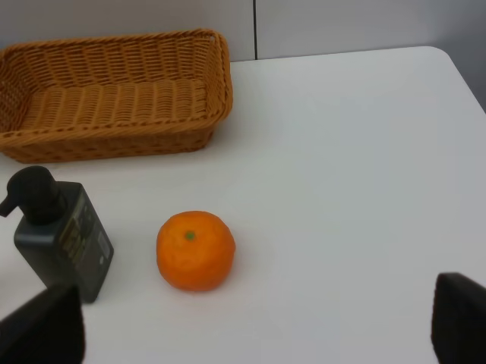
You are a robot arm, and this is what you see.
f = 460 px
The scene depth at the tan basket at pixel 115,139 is 20.4 inches.
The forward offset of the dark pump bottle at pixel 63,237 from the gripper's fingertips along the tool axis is 8.7 inches.
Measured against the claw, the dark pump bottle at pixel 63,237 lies left.
